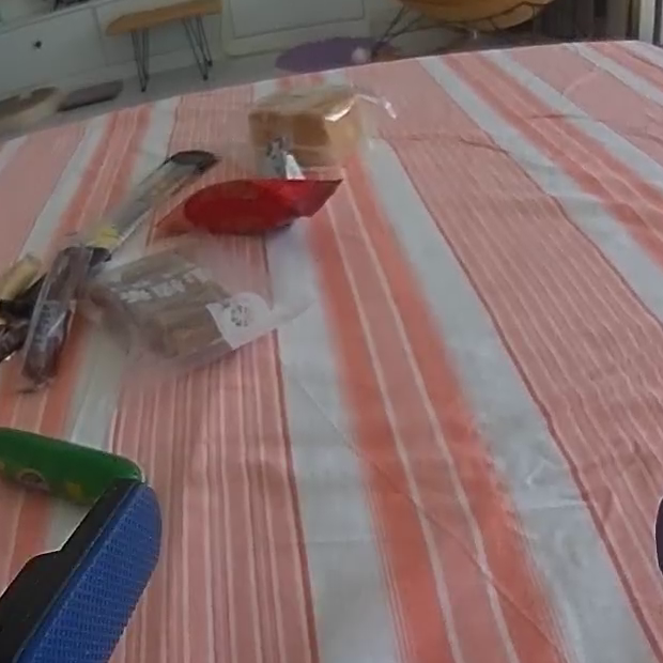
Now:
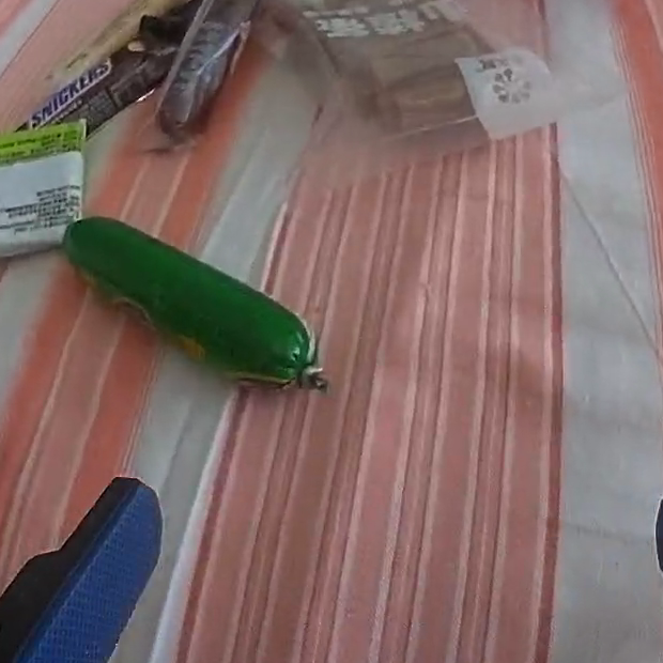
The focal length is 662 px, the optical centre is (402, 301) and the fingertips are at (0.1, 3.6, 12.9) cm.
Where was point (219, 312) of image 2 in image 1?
[87, 467]
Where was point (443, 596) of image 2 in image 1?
[244, 597]
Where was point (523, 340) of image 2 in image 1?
[267, 457]
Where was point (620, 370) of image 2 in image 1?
[328, 459]
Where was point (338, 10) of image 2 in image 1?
[131, 284]
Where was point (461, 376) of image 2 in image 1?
[234, 482]
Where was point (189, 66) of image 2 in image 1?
[40, 331]
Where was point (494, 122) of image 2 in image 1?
[234, 338]
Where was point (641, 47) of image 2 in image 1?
[332, 274]
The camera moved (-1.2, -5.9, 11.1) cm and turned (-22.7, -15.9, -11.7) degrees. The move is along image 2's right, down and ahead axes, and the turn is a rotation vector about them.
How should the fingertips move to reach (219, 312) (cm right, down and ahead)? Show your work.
In image 1: (87, 467)
Lens distortion: too large to triangulate
Estimated depth: about 16.0 cm
Right of the camera = (x - centre x) * depth / focal length = (219 - 402) * 16.0 / 662 = -4.4 cm
Down from the camera = (y - centre y) * depth / focal length = (312 - 301) * 16.0 / 662 = 0.3 cm
Offset = (right, down, depth) - fingertips = (-4.4, 0.3, 16.0) - (0.1, 3.6, 12.9) = (-4.5, -3.3, 3.1) cm
If I closed now, would that point be between the fingertips? no
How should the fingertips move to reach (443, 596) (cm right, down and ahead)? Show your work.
In image 1: (244, 597)
Lens distortion: noticeable, but triangulation still works here
Without the rotation = (244, 597) rotated by (22.7, 15.9, 11.7) degrees = (412, 297)
Parallax in y = 297 - 596 = -299 px
Pixels from centre = 297 - 301 = -4 px
Depth = (focal length * move down - pixels from centre * move ahead) / parallax = (662 * (-5.9) - (-4) * 11.1) / (-299) = (-3905.8 - (-44.4)) / (-299) = -3861.4 / (-299) = 12.9 cm
Right of the camera: about 0.9 cm
Down from the camera: about 6.2 cm
Offset = (right, down, depth) - fingertips = (0.9, 6.2, 12.9) - (0.1, 3.6, 12.9) = (0.8, 2.6, 0.0) cm
If I closed now, would that point be between the fingertips? no
